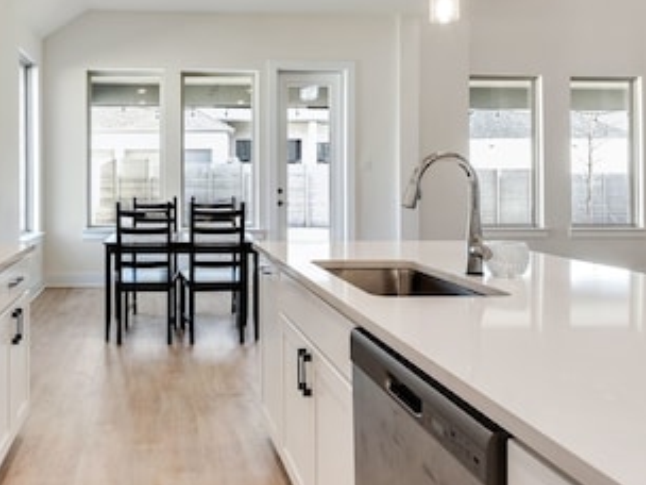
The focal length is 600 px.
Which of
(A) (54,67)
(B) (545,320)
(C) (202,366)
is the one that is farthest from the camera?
(A) (54,67)

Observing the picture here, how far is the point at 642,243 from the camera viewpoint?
7.74 meters

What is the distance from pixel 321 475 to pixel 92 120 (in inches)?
204

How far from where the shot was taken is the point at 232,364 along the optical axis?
3.85m

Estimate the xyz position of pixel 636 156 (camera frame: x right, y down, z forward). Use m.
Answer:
(3.38, -1.03, 7.68)

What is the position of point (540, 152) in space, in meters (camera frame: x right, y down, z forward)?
(2.32, -1.05, 7.38)

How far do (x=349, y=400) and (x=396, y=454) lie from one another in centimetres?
32

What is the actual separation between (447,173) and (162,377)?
410 centimetres

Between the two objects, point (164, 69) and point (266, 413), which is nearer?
point (266, 413)

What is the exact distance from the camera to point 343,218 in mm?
6627

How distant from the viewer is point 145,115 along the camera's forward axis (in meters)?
6.12

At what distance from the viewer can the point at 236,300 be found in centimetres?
477

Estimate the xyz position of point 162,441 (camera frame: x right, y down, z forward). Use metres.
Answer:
(-0.74, 0.89, 2.74)

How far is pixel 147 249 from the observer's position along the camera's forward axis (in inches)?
171

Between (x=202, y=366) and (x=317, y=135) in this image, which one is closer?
(x=202, y=366)

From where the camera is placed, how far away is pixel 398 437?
1285mm

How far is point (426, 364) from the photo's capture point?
3.86 feet

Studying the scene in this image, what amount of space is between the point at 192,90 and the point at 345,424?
5253 millimetres

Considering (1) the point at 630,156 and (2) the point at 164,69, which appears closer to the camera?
(2) the point at 164,69

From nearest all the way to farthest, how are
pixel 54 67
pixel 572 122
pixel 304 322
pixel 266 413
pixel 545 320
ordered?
pixel 545 320
pixel 304 322
pixel 266 413
pixel 54 67
pixel 572 122

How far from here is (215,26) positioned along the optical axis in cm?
607

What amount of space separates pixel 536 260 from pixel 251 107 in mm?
4480

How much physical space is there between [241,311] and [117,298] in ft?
3.00
